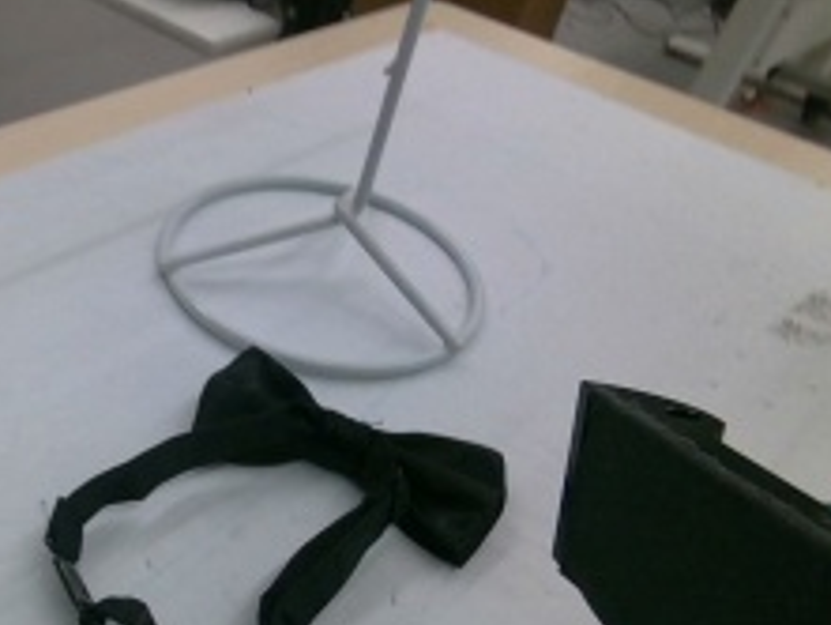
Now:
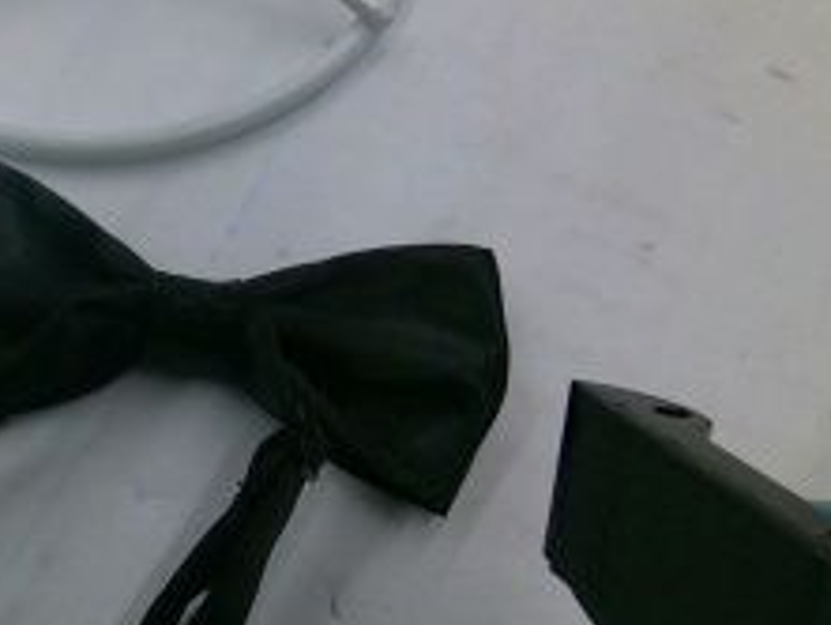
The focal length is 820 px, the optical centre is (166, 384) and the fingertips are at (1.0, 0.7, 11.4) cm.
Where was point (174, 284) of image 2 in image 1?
[338, 415]
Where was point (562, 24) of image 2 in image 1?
[551, 377]
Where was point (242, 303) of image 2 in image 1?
[373, 433]
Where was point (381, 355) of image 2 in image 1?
[440, 474]
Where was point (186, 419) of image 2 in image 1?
[325, 490]
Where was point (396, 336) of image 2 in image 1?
[448, 473]
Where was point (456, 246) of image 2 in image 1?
[485, 447]
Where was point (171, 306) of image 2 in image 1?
[335, 423]
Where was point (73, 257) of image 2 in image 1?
[284, 393]
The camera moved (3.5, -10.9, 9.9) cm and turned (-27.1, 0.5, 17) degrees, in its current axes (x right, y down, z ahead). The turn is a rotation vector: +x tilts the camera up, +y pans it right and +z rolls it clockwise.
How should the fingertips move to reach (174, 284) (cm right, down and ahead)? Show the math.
In image 1: (338, 415)
Lens distortion: small
With the camera's turn undone = (338, 415) rotated by (27.1, -0.5, -17) degrees = (289, -51)
Parallax in y = -51 - 284 = -335 px
Pixels from centre = -51 - 384 = -435 px
Depth = (focal length * move down - pixels from centre * move ahead) / parallax = (820 * (-10.9) - (-435) * 9.9) / (-335) = (-8938 - (-4306.5)) / (-335) = -4631.5 / (-335) = 13.8 cm
Right of the camera = (x - centre x) * depth / focal length = (174 - 166) * 13.8 / 820 = 0.1 cm
Down from the camera = (y - centre y) * depth / focal length = (284 - 384) * 13.8 / 820 = -1.7 cm
Offset = (right, down, depth) - fingertips = (0.1, -1.7, 13.8) - (1.0, 0.7, 11.4) = (-0.9, -2.4, 2.4) cm
Would closing now pinch that exact spot? no
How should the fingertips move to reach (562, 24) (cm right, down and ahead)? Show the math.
In image 1: (551, 377)
Lens distortion: small
With the camera's turn undone = (551, 377) rotated by (27.1, -0.5, -17) degrees = (520, -177)
Parallax in y = -177 - 24 = -201 px
Pixels from centre = -177 - 384 = -561 px
Depth = (focal length * move down - pixels from centre * move ahead) / parallax = (820 * (-10.9) - (-561) * 9.9) / (-201) = (-8938 - (-5553.9)) / (-201) = -3384.1 / (-201) = 16.8 cm
Right of the camera: about 8.3 cm
Down from the camera: about -7.5 cm
Offset = (right, down, depth) - fingertips = (8.3, -7.5, 16.8) - (1.0, 0.7, 11.4) = (7.3, -8.2, 5.4) cm
Would closing now pinch that exact spot? no
